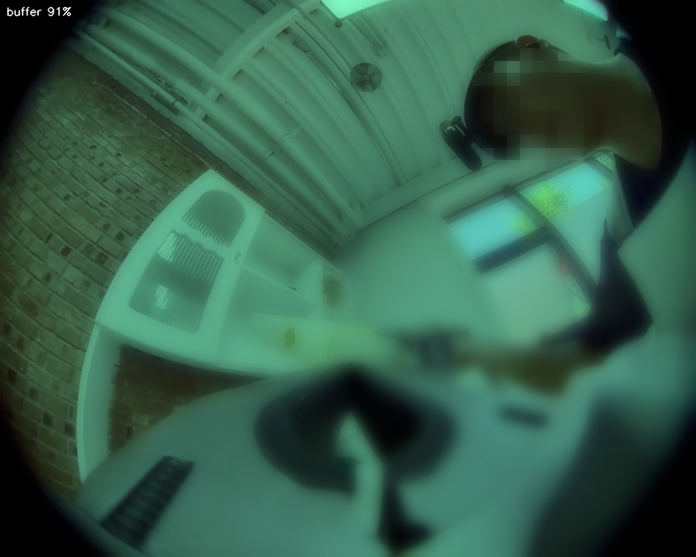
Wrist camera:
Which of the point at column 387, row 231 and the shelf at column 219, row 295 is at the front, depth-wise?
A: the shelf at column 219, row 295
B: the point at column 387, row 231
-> A
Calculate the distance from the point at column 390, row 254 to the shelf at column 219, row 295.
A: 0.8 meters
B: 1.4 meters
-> B
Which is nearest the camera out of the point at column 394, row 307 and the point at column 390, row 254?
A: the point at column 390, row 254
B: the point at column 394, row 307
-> B
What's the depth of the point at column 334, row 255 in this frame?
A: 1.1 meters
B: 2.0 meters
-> B
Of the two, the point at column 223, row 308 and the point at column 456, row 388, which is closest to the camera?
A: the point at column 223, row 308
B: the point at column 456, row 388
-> B
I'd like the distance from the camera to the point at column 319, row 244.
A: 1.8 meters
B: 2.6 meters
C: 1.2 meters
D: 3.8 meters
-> A
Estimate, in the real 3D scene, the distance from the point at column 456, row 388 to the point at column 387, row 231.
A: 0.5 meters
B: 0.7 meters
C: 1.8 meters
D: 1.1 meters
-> C
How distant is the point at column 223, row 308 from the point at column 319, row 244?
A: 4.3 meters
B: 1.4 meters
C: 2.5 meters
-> B
